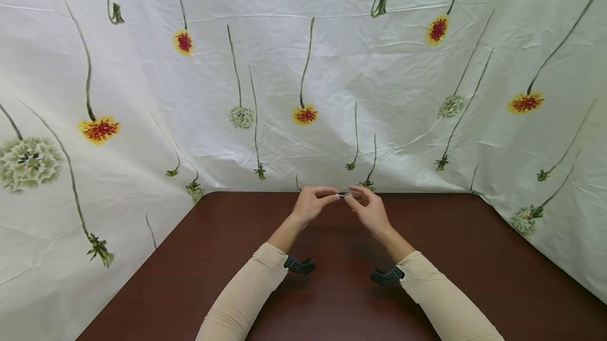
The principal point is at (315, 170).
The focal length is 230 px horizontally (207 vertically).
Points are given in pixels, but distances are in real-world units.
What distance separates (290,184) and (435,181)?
1.677 feet

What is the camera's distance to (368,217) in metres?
0.514

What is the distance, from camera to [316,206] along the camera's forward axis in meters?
0.528

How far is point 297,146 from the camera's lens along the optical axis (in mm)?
709

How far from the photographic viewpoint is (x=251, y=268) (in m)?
0.427

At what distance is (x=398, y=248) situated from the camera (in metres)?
0.473

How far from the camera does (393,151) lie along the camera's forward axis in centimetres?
72.9

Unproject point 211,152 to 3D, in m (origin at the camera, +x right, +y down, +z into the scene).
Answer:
(-0.344, -0.067, 0.759)

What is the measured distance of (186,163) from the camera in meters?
0.687

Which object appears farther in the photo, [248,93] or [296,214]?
[248,93]

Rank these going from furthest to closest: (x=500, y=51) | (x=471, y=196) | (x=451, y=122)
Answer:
1. (x=471, y=196)
2. (x=451, y=122)
3. (x=500, y=51)

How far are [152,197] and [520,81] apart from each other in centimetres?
100.1

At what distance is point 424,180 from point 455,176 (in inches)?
4.49

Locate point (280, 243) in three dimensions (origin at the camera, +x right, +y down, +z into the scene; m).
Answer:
(-0.072, 0.166, 0.474)

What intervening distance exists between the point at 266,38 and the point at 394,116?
0.397m

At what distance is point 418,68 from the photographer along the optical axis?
57.0cm

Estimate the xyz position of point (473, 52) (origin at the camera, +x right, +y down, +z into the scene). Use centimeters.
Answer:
(40.7, -33.8, 59.0)

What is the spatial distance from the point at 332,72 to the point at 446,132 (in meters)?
0.420

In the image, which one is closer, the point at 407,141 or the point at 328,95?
the point at 328,95

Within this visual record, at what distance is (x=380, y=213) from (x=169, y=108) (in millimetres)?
669

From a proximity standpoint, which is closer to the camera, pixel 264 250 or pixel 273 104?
pixel 264 250

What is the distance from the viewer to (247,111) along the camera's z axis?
26.52 inches

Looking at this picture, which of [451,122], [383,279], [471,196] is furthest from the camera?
[471,196]
